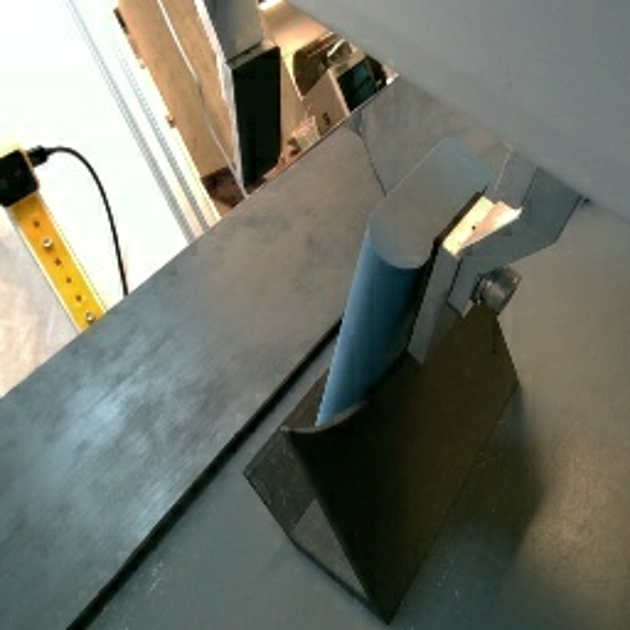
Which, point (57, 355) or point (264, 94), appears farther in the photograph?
point (57, 355)

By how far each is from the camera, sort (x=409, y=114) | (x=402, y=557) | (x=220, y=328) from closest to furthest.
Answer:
1. (x=402, y=557)
2. (x=220, y=328)
3. (x=409, y=114)

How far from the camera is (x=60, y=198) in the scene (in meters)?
0.496

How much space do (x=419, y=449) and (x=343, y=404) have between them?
0.120 feet

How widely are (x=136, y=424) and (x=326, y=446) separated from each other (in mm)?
281

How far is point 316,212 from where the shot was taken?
20.01 inches

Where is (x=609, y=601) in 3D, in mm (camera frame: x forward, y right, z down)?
(116, 91, 65)

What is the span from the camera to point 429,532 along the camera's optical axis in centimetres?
16.6

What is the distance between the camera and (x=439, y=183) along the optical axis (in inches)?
4.51

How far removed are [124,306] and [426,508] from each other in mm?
380

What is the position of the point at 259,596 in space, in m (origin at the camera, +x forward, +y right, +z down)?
(0.205, -0.026, 0.112)

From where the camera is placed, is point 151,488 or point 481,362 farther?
point 151,488

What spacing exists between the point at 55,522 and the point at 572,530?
36.4 cm

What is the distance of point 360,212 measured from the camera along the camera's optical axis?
0.509 m

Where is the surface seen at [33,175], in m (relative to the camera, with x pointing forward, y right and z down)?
(0.434, -0.313, -0.121)

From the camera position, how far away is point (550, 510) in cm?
14.6

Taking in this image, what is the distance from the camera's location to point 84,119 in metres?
0.515

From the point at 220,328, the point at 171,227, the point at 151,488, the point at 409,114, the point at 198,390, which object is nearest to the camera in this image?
the point at 151,488

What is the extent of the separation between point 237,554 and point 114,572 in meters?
0.127

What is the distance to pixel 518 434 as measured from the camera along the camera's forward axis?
180 millimetres

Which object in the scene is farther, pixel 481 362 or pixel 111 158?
pixel 111 158

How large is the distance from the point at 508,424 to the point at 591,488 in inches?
1.86

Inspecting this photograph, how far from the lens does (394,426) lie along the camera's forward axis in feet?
0.520
